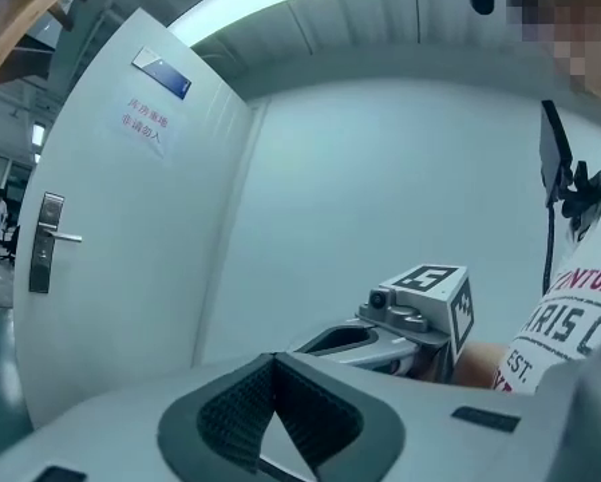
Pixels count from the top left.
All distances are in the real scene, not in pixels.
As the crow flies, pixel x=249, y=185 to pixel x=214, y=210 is 24.2cm.
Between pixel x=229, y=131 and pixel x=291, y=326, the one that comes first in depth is pixel x=291, y=326.
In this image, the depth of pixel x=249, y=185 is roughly 109.8cm.
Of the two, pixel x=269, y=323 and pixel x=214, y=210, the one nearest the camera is pixel x=269, y=323.
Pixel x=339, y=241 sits 88.5cm from the camera.
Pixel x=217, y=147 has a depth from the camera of 99.4cm.
